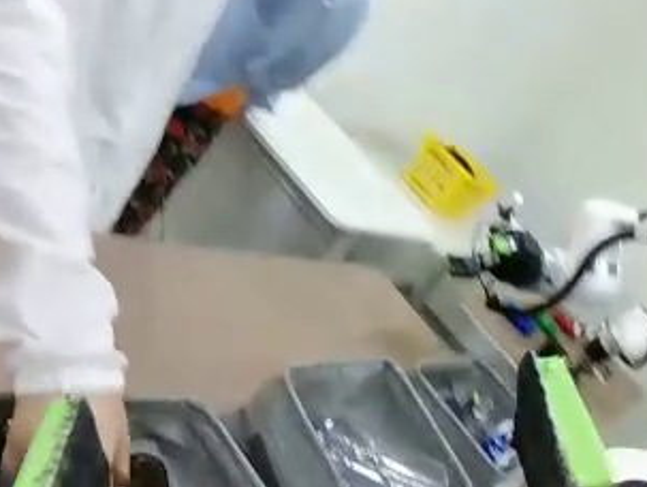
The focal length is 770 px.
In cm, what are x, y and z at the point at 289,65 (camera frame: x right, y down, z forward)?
(-6.6, -35.1, 149.9)

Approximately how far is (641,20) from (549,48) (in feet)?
2.457

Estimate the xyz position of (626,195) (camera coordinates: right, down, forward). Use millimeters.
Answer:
(1484, -217, 3584)

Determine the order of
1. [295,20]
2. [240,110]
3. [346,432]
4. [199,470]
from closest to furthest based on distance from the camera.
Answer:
[199,470]
[346,432]
[295,20]
[240,110]

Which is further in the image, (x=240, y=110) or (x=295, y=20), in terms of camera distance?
(x=240, y=110)

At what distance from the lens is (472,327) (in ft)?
7.367

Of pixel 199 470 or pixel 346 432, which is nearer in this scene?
pixel 199 470

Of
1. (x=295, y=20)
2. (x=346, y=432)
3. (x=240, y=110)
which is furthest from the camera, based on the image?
(x=240, y=110)

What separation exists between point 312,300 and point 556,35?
2280 mm

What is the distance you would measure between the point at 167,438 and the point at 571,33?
2912mm

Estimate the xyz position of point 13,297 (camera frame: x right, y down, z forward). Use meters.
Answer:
(-0.225, 0.042, 0.534)

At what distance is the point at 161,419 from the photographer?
2.379 ft

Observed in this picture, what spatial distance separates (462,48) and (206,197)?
1.099 meters

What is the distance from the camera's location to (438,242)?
2.347 metres

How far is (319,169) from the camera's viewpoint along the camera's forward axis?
1.876m

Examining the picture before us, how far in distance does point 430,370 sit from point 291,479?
0.507 m

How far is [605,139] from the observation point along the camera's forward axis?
3.640 metres

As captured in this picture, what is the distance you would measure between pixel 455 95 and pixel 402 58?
0.489 m

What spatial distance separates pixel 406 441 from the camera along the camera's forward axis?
100.2cm

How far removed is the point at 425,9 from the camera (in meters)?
2.432

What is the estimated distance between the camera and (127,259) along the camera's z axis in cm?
98.8

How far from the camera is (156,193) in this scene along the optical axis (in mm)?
1767
